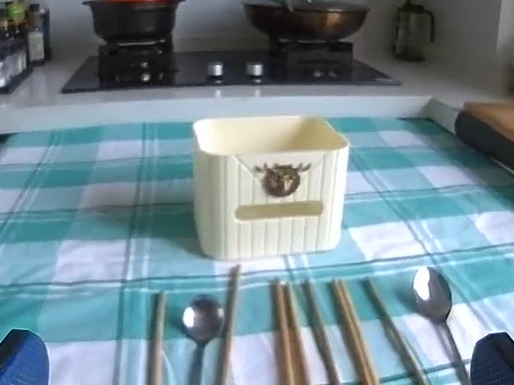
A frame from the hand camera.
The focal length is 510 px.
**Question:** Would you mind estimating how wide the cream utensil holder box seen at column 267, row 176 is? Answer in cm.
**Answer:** I'd put it at 16.5 centimeters.

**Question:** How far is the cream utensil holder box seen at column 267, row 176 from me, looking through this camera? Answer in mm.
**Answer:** Roughly 523 millimeters from the viewpoint.

